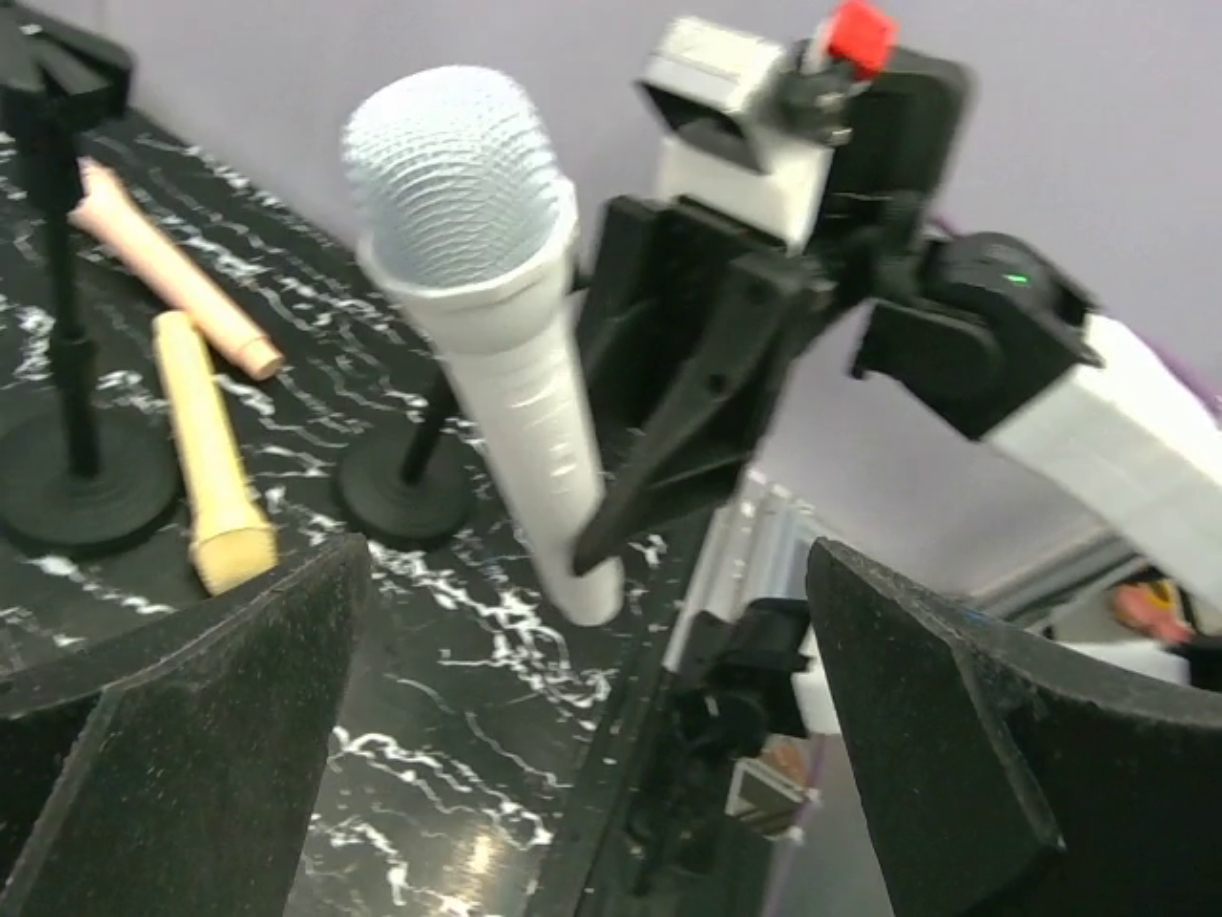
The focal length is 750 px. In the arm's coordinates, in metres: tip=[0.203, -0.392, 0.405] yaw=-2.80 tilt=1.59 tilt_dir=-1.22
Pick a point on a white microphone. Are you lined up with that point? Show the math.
White microphone: at (464, 195)
Going straight down, the gripper lands at: (289, 904)
Gap right in the image ≈ -0.043 m, after correcting for the viewing angle (in raw pixels, the point is right of the landing spot)
Gap up in the image ≈ 0.061 m
Image right, in the arm's axes = (cos(yaw), sin(yaw)) = (cos(-2.80), sin(-2.80)) = (-0.942, -0.335)
Image up, in the arm's axes = (-sin(yaw), cos(yaw)) = (0.335, -0.942)
Move = gap right × image right + gap up × image up = -0.043 × (-0.942, -0.335) + 0.061 × (0.335, -0.942) = (0.061, -0.043) m
Goal = tip + move = (0.203, -0.392) + (0.061, -0.043) = (0.264, -0.435) m
Length of the move = √(0.061² + (-0.043)²) = 0.075 m
Lined up (within 0.02 m)? 0.075 ≥ 0.02, so no
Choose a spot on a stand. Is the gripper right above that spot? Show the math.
Stand: at (401, 495)
Going straight down, the gripper lands at: (289, 904)
Gap right in the image ≈ 0.007 m
Gap up in the image ≈ 0.271 m
Image right, in the arm's axes = (cos(yaw), sin(yaw)) = (cos(-2.80), sin(-2.80)) = (-0.942, -0.335)
Image up, in the arm's axes = (-sin(yaw), cos(yaw)) = (0.335, -0.942)
Move = gap right × image right + gap up × image up = 0.007 × (-0.942, -0.335) + 0.271 × (0.335, -0.942) = (0.084, -0.258) m
Goal = tip + move = (0.203, -0.392) + (0.084, -0.258) = (0.287, -0.650) m
Length of the move = √(0.084² + (-0.258)²) = 0.271 m
Lined up (within 0.02 m)? 0.271 ≥ 0.02, so no
